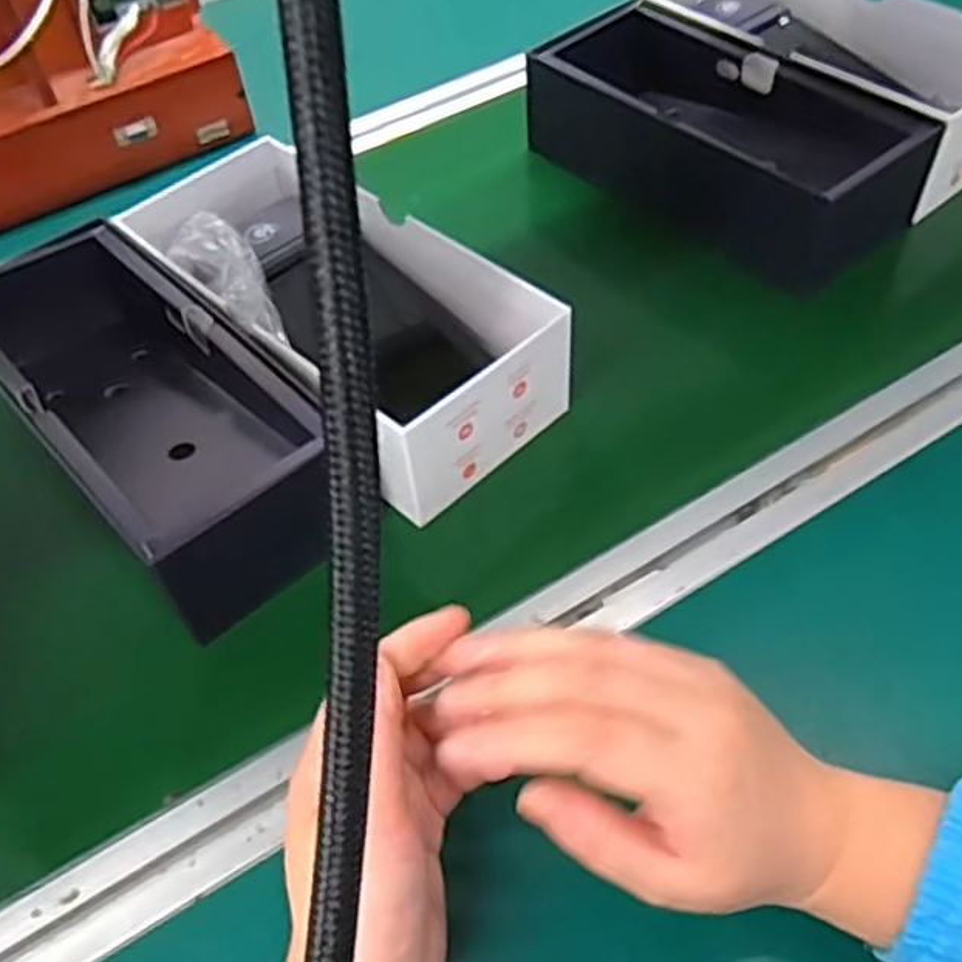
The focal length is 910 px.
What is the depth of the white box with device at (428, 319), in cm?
53.2
